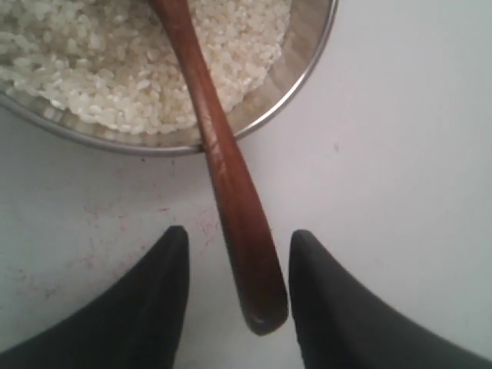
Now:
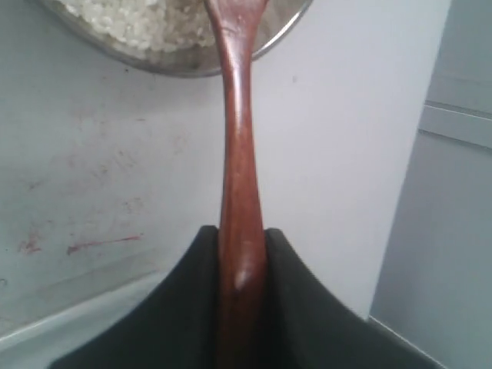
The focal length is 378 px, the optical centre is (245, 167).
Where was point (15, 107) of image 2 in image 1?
[27, 211]
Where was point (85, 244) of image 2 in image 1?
hidden
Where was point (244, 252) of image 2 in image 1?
moved
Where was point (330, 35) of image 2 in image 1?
[370, 94]
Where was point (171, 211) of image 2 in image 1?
[208, 309]
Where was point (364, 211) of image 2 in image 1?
[457, 288]
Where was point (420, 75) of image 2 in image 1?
out of view
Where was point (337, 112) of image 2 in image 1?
[397, 175]
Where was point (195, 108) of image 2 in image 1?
hidden
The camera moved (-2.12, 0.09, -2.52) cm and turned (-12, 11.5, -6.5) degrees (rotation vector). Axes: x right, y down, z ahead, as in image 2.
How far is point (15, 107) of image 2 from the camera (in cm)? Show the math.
Match in image 1: (27, 211)
Lens distortion: small
Corrected for the turn = (27, 211) rotated by (12, -11.5, 6.5) degrees = (-90, 98)
Shift in x = -90 - 15 = -105 px
Pixels from centre = -90 - 245 = -335 px
Depth = (focal length * move right - pixels from centre * move ahead) / shift = (378 * (-2.12) - (-335) * (-2.52)) / (-105) = (-801.36 - 844.2) / (-105) = -1645.56 / (-105) = 15.7 cm
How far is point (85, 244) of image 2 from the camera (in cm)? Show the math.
Match in image 1: hidden, so can't triangulate
Estimated depth ≈ 19.4 cm
